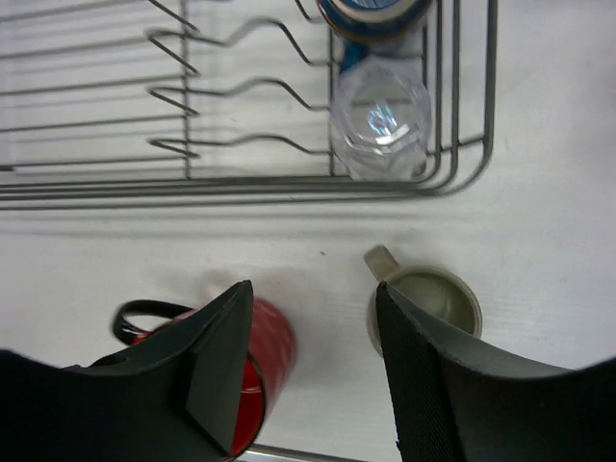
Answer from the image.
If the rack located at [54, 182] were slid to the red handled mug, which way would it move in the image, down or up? down
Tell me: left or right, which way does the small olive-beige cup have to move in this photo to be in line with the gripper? left
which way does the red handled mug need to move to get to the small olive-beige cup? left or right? right
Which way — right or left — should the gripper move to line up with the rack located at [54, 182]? left
